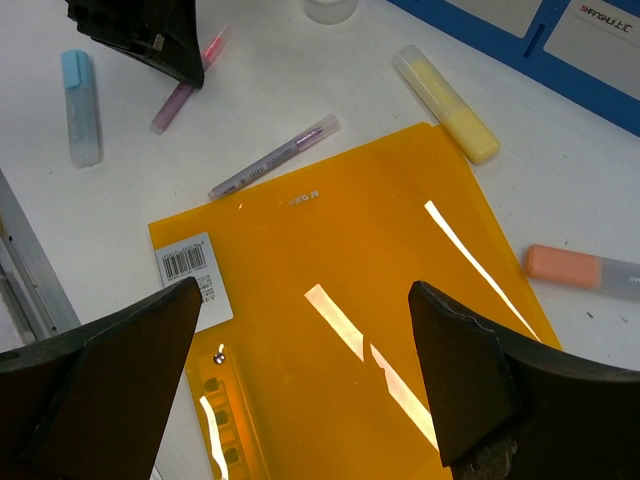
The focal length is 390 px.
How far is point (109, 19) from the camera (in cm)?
25.5
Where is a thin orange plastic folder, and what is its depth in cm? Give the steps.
Location: (307, 387)
Opposite edges: (192, 391), (520, 269)
Span in pixels = sqrt((520 - 192)^2 + (391 - 269)^2) = 350 px
Actual span: about 24.6 cm
Distance = focal length * actual span / span in pixels = 390 * 24.6 / 350 = 27.4 cm
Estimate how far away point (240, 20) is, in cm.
36.5
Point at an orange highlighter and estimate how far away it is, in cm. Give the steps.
Location: (614, 277)
Opposite edges: (580, 287), (587, 254)
Span in pixels = sqrt((587 - 580)^2 + (287 - 254)^2) = 34 px
Actual span: about 2.3 cm
Distance = focal length * actual span / span in pixels = 390 * 2.3 / 34 = 26.4 cm
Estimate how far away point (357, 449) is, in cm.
25.3
